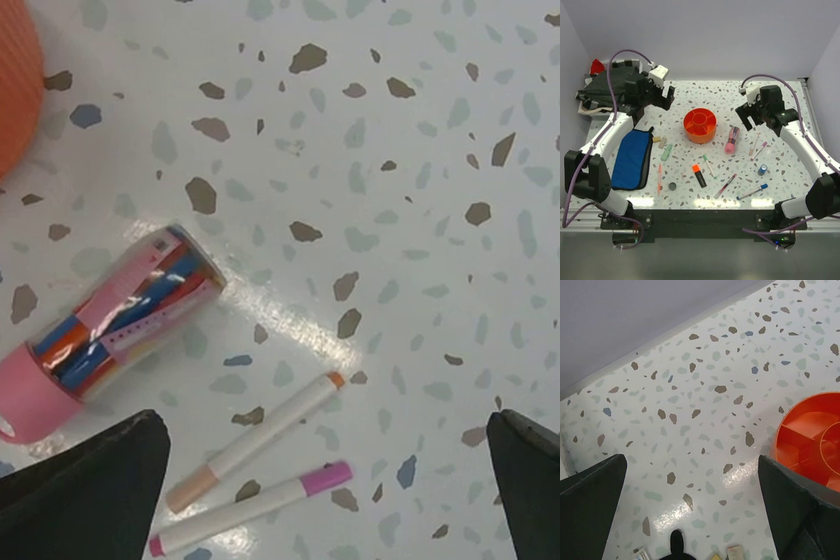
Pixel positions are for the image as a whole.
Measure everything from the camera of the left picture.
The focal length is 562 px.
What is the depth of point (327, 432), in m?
0.343
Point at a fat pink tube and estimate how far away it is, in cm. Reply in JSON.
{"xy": [101, 341], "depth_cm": 26.6}
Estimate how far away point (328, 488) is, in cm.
34.5
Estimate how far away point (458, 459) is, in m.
0.370
